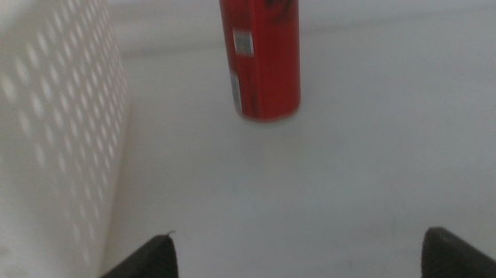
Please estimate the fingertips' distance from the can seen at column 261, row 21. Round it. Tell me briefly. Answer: Looks like 19 centimeters.
